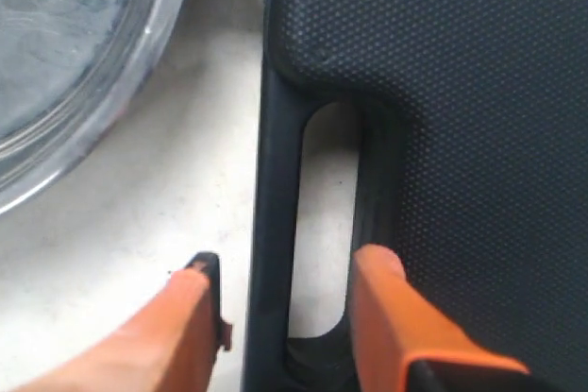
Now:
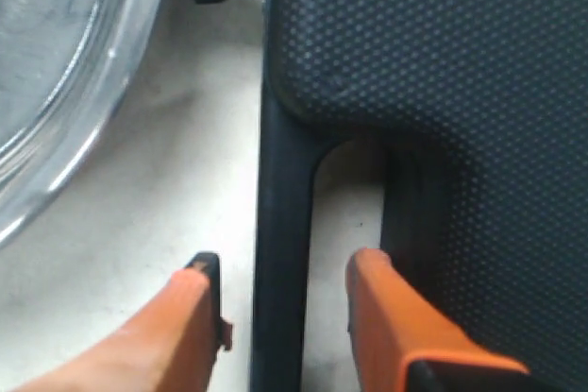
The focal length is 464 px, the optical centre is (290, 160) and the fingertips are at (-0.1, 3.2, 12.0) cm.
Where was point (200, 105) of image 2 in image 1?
[208, 80]
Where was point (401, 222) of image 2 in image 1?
[371, 171]
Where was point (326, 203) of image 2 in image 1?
[312, 161]
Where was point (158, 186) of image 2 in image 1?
[171, 147]
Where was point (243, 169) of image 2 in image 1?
[244, 132]
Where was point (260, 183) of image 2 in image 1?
[259, 142]
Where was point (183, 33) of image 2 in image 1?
[196, 20]
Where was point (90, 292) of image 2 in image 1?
[111, 234]
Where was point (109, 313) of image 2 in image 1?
[128, 252]
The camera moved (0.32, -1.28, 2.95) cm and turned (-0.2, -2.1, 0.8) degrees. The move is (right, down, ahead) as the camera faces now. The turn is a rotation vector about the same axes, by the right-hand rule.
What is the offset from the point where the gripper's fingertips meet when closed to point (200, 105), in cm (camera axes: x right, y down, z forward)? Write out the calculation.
Same point in image 1: (208, 80)
Lens distortion: small
With the camera's turn undone = (208, 80) rotated by (0.2, 2.1, -0.8) degrees = (224, 80)
Parallax in y = 80 - 105 = -25 px
Pixels from centre = 80 - 160 = -80 px
Depth = (focal length × move down - pixels from centre × move ahead) / parallax = (464 × (-1.28) - (-80) × 2.95) / (-25) = (-593.92 - (-236)) / (-25) = -357.92 / (-25) = 14.3 cm
Right of the camera = (x - centre x) × depth / focal length = (200 - 290) × 14.3 / 464 = -2.8 cm
Down from the camera = (y - centre y) × depth / focal length = (105 - 160) × 14.3 / 464 = -1.7 cm
Offset = (right, down, depth) - fingertips = (-2.8, -1.7, 14.3) - (-0.1, 3.2, 12.0) = (-2.7, -4.9, 2.3) cm
Is that point where the fingertips would close? no
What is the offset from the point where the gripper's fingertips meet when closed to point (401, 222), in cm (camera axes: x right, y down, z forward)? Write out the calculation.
Same point in image 1: (371, 171)
Lens distortion: small
With the camera's turn undone = (371, 171) rotated by (0.2, 2.1, -0.8) degrees = (389, 168)
Parallax in y = 168 - 222 = -54 px
Pixels from centre = 168 - 160 = 8 px
Depth = (focal length × move down - pixels from centre × move ahead) / parallax = (464 × (-1.28) - 8 × 2.95) / (-54) = (-593.92 - 23.6) / (-54) = -617.52 / (-54) = 11.4 cm
Right of the camera = (x - centre x) × depth / focal length = (401 - 290) × 11.4 / 464 = 2.7 cm
Down from the camera = (y - centre y) × depth / focal length = (222 - 160) × 11.4 / 464 = 1.5 cm
Offset = (right, down, depth) - fingertips = (2.7, 1.5, 11.4) - (-0.1, 3.2, 12.0) = (2.8, -1.7, -0.6) cm
Is that point where the fingertips would close? no
